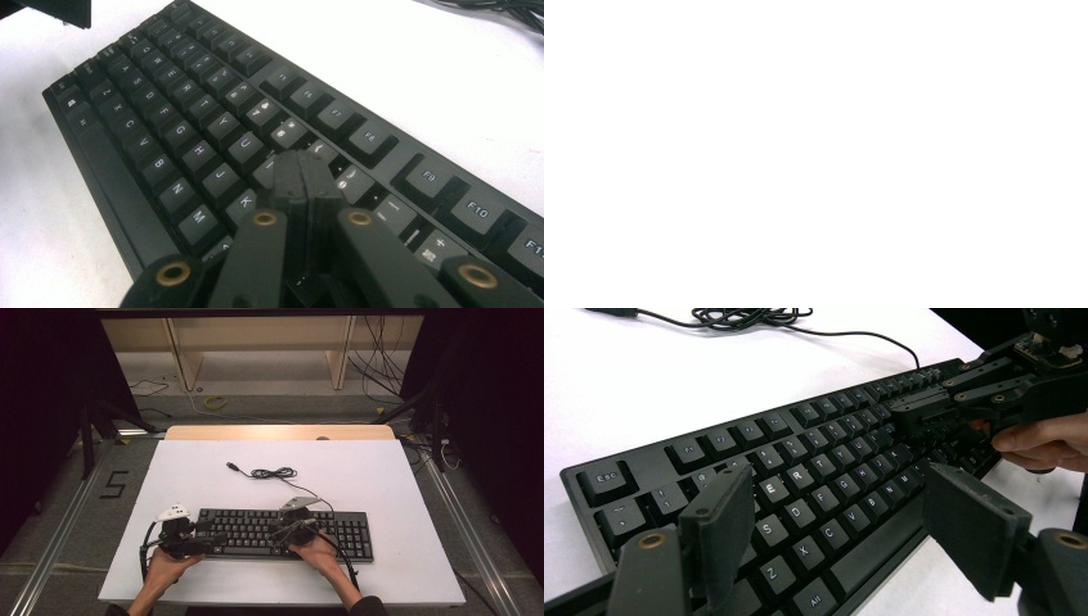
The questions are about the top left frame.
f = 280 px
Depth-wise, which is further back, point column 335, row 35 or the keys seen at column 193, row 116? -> point column 335, row 35
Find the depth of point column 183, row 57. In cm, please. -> 17.6 cm
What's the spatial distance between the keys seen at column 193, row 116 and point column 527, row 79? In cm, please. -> 18.0 cm
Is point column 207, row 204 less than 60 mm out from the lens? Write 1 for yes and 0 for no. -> 0
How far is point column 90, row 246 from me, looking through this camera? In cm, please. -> 14.4 cm
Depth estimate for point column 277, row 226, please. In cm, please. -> 6.5 cm
